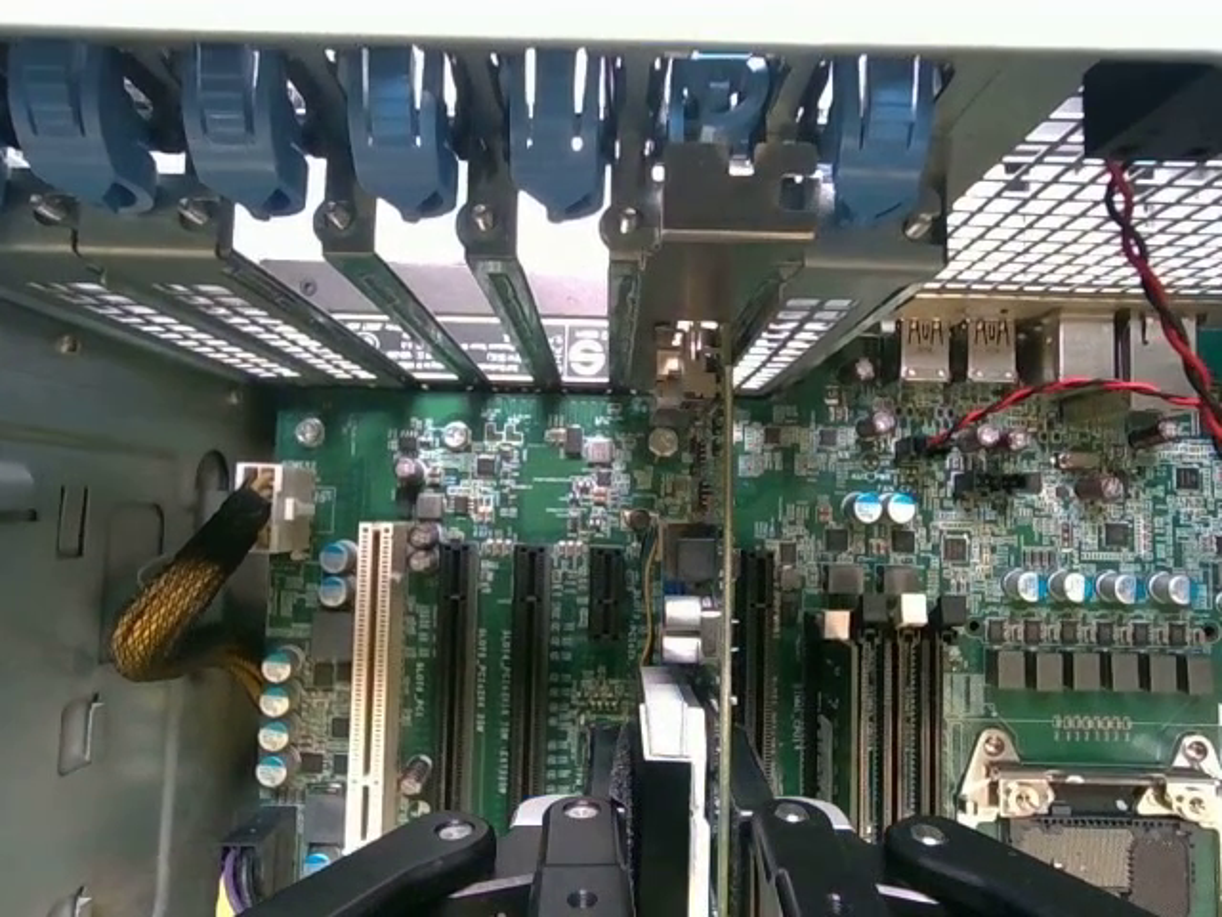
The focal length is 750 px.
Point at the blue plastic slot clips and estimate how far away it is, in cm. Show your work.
Position in the image: (554, 115)
Opposite edges: (509, 136), (599, 134)
Apparent span = √((599 - 509)² + (136 - 134)²) = 90 px
Real span ≈ 1.1 cm
Depth = focal length × real span / apparent span = 750 × 1.1 / 90 = 9.2 cm
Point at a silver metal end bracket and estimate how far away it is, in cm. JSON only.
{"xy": [686, 287], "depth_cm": 11.9}
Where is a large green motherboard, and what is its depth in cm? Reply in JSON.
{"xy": [571, 575], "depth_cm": 21.2}
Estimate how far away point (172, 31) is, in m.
0.065
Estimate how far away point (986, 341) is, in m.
0.199
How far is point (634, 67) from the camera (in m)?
0.095
